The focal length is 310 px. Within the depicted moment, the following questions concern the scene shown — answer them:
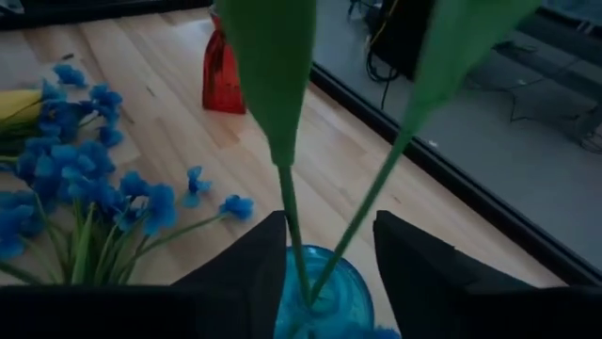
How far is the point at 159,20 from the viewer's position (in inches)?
19.46

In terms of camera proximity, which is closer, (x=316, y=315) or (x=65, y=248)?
(x=316, y=315)

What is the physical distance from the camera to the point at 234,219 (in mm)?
270

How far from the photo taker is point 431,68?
0.245ft

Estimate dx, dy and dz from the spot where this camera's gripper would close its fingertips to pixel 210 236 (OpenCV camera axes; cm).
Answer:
(-8.9, 3.6, 14.6)

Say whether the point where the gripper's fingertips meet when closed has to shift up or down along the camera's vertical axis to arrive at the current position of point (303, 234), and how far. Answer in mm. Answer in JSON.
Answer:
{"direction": "down", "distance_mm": 38}

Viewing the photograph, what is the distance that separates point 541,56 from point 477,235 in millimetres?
2702

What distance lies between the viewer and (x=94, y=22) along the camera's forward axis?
45.5 centimetres

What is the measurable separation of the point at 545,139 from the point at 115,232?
2.502 meters

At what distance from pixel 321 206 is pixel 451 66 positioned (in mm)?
232

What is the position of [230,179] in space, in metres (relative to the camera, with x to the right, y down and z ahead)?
(-0.072, 0.008, 0.300)

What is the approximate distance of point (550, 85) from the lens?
256.1 centimetres

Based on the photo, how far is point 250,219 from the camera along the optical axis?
0.273 m

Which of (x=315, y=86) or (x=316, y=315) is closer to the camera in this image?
(x=316, y=315)

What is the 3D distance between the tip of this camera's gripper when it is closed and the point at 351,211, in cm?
19.4

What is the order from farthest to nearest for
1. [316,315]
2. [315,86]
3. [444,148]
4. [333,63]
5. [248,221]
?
[333,63] → [444,148] → [315,86] → [248,221] → [316,315]

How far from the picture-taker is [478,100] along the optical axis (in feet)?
7.180

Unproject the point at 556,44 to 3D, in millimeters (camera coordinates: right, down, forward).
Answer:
(1700, -852, 2032)

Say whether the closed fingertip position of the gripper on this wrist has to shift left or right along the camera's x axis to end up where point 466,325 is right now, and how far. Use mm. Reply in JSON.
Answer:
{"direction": "right", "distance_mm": 19}

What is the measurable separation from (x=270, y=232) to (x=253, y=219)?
19.4 centimetres

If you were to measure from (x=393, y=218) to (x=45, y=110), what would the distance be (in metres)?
0.319

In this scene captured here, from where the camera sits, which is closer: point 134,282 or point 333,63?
point 134,282

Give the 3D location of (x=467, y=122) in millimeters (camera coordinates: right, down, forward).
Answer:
(1061, -314, 1973)

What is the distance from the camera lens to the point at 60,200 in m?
0.243

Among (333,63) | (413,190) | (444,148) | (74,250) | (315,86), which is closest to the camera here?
(74,250)

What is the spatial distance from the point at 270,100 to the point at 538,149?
2382 millimetres

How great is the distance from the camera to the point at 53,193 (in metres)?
0.239
